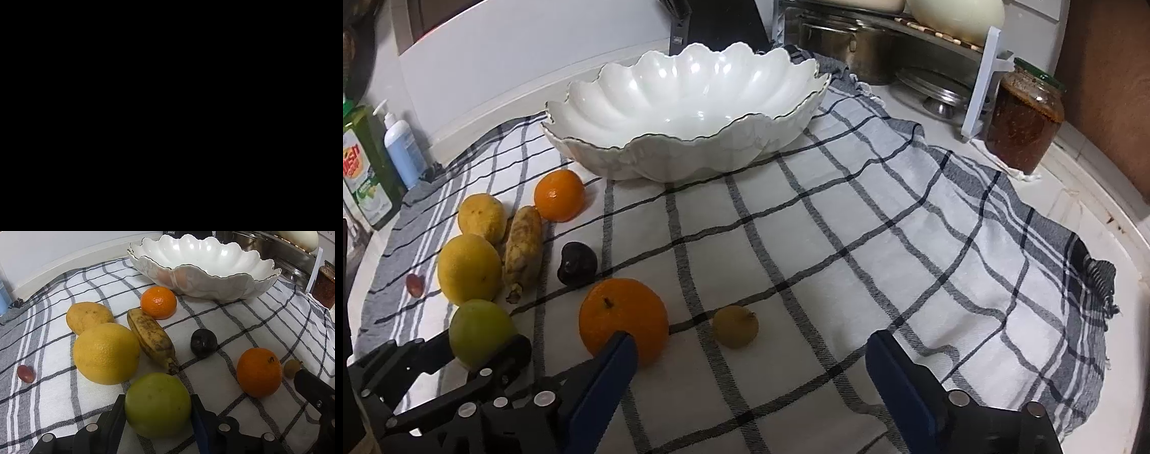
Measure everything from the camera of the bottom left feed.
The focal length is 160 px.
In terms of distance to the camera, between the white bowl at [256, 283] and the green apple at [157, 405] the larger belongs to the white bowl.
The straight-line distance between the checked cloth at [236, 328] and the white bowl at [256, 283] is 7 cm.
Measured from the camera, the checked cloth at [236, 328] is 19 cm away.
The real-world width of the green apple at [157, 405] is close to 4 cm.
